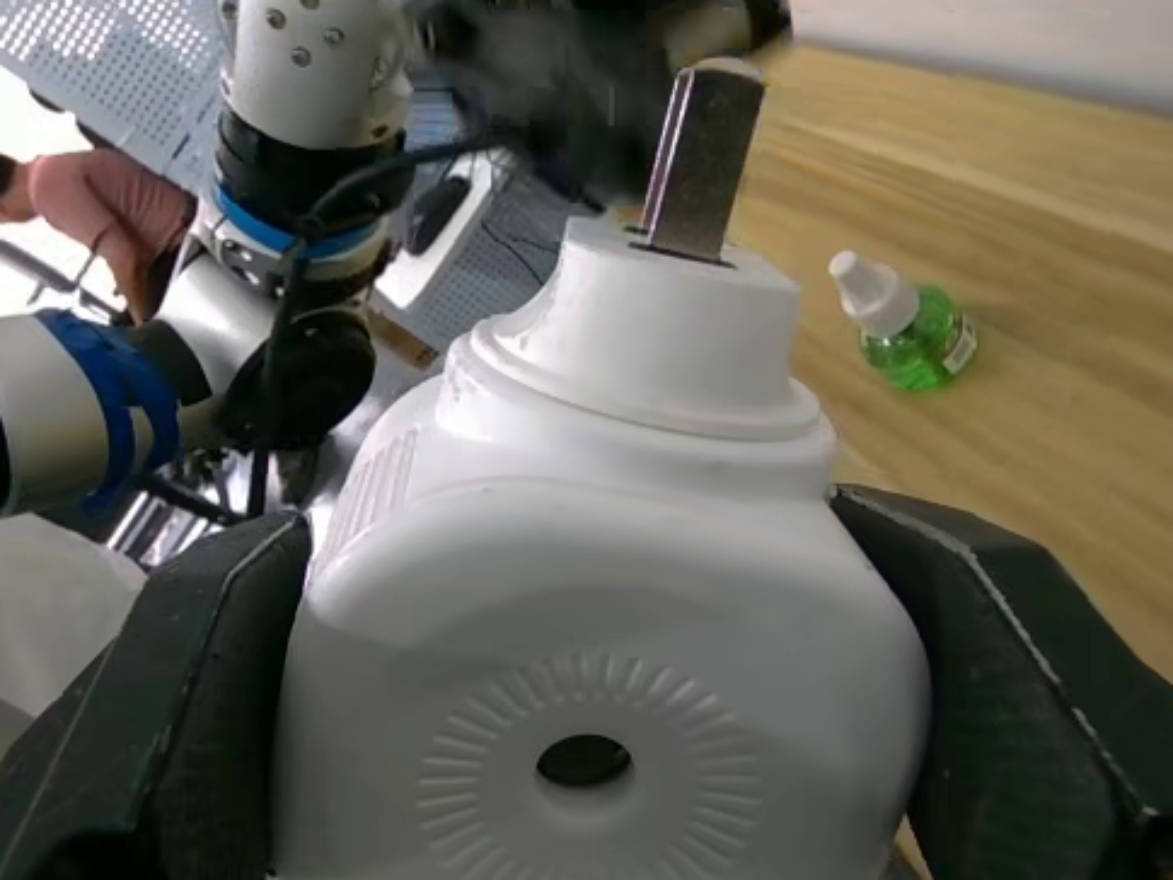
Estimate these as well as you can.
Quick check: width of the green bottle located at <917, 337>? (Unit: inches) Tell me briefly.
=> For the green bottle located at <917, 337>, the width is 1.5in.
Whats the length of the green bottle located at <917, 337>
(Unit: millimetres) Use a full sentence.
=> In real life, the green bottle located at <917, 337> is about 76mm long.
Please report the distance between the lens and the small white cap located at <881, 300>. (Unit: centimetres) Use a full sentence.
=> The range from the camera to the small white cap located at <881, 300> is 40.5cm.
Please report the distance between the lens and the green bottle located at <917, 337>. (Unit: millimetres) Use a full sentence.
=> The distance between the lens and the green bottle located at <917, 337> is 409mm.
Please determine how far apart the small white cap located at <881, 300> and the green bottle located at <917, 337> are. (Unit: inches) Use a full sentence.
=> The estimated distance from the green bottle located at <917, 337> to the small white cap located at <881, 300> is 0.9in.
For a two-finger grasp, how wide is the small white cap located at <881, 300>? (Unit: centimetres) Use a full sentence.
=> Width-wise, the small white cap located at <881, 300> comes in at 2.5cm.
